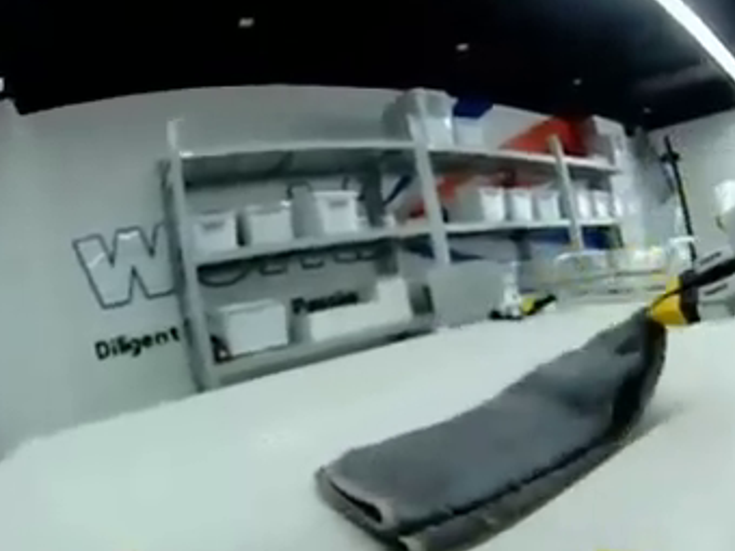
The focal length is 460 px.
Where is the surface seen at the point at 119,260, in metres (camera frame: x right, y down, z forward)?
(-1.474, -0.145, 2.479)

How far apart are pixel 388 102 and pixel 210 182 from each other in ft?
5.626

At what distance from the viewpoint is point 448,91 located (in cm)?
399.4

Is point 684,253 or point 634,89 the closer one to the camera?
point 684,253

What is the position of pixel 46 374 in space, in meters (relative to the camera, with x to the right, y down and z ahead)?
(-1.838, 0.478, 2.114)

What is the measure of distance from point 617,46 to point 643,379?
4.241 metres

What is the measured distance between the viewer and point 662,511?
0.206m

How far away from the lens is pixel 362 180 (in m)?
3.417

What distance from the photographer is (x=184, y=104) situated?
2835 mm

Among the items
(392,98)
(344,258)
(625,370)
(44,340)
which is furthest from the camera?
(392,98)

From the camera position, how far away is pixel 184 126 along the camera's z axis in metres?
2.817

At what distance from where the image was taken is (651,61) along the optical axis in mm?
3606

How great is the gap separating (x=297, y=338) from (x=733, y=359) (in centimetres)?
249.4

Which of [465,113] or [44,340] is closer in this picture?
[44,340]

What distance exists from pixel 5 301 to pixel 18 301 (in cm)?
8.6

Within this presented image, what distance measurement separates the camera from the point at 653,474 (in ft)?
0.832

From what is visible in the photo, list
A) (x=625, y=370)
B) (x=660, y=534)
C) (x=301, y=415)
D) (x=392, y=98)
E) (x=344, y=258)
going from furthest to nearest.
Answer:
(x=392, y=98) → (x=344, y=258) → (x=301, y=415) → (x=625, y=370) → (x=660, y=534)

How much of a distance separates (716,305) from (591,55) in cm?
421.1

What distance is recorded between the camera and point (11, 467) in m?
0.594

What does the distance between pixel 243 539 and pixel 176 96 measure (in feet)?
10.375

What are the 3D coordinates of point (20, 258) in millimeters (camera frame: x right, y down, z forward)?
(-2013, -208, 2133)

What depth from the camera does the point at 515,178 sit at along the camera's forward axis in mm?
4181
